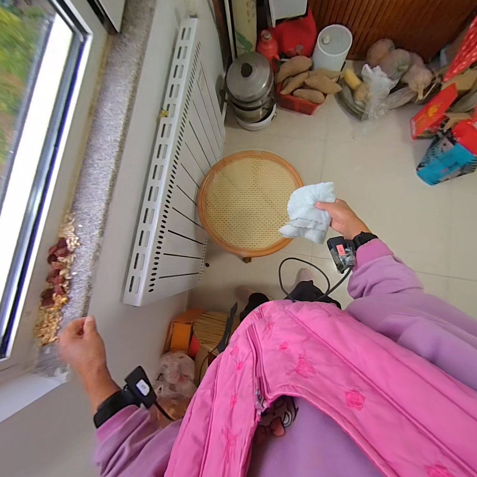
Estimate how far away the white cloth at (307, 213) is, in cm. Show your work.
Edge pixels: (329, 182), (316, 243)
Real size ≈ 17.4 cm
Size in the image = √((329 − 316)² + (243 − 182)²) = 62 px
Focal length ≈ 210 px
Distance from the camera = focal length × real size / size in the image = 210 × 17.4 / 62 = 58.9 cm
